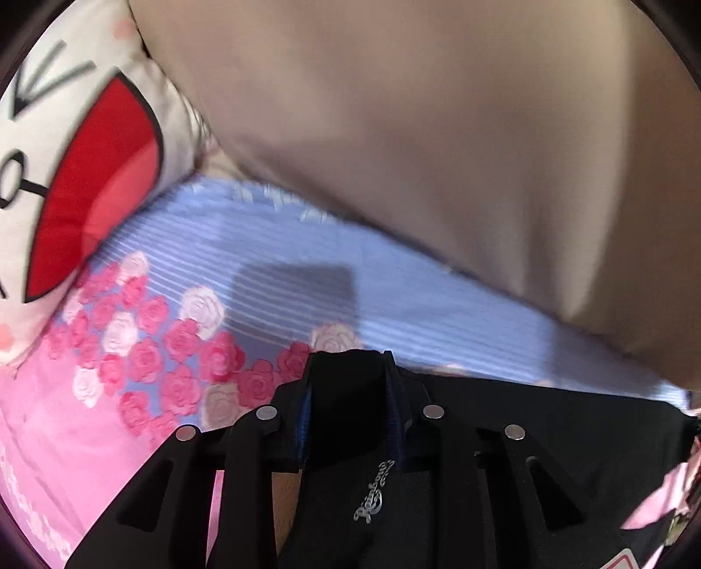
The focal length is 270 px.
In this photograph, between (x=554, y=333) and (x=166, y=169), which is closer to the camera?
(x=166, y=169)

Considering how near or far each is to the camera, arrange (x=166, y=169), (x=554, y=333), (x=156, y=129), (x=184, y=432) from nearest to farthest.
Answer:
1. (x=184, y=432)
2. (x=156, y=129)
3. (x=166, y=169)
4. (x=554, y=333)

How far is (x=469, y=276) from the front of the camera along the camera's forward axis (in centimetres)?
22.0

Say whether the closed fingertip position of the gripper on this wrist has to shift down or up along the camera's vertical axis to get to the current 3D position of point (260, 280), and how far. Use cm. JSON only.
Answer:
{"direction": "up", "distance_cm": 4.5}

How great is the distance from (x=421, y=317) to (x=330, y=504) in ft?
0.475

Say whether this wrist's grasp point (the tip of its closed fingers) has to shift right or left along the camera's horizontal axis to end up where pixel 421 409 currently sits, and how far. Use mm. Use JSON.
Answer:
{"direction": "right", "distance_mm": 21}

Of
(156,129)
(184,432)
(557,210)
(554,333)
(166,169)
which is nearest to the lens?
(184,432)

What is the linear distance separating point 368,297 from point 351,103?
133 millimetres

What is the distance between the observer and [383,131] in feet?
0.382

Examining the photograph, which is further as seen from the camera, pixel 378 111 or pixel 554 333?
pixel 554 333

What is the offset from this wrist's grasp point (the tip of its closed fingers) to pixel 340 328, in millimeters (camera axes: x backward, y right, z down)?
(-58, -8, -11)

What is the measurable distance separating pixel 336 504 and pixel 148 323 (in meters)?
0.178

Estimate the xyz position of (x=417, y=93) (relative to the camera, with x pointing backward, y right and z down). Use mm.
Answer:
(-89, 28, -85)

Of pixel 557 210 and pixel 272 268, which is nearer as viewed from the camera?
pixel 557 210

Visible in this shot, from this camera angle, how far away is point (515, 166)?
0.318ft

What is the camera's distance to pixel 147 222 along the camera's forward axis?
202mm

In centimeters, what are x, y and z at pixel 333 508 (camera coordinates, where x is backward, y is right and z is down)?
(-9.8, -0.9, 10.2)

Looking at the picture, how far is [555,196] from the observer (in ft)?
0.315

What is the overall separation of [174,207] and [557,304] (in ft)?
1.165

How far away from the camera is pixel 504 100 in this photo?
0.237ft

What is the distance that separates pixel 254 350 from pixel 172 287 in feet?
0.289

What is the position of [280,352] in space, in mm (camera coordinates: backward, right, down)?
(-173, -47, 39)

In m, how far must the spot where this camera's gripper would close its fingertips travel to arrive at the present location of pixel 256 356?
0.074

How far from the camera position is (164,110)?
4.91 inches

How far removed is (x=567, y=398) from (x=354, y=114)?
0.910 ft

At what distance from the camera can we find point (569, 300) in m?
0.161

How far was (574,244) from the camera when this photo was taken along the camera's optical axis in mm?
113
